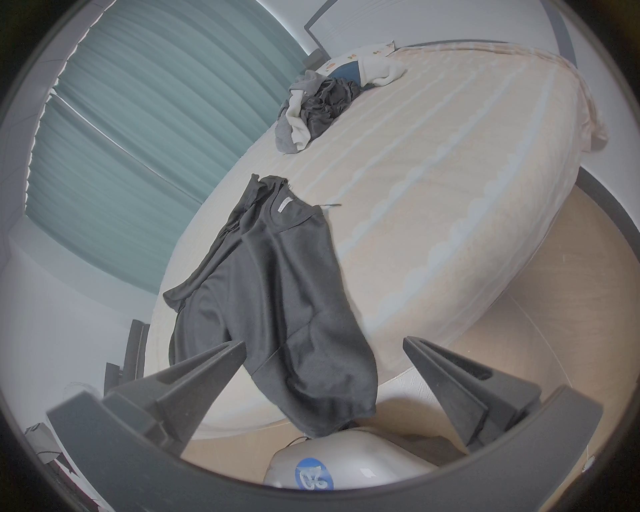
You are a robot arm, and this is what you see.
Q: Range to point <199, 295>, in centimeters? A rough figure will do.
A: I'd estimate 37 cm.
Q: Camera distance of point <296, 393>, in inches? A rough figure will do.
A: Estimated at 5 in.
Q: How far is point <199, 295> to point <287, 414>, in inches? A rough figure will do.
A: 14 in
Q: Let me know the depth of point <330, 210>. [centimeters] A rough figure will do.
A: Roughly 22 cm from the viewpoint.
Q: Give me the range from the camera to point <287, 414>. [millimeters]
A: Close to 135 mm.
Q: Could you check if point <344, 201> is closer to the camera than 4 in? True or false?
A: false
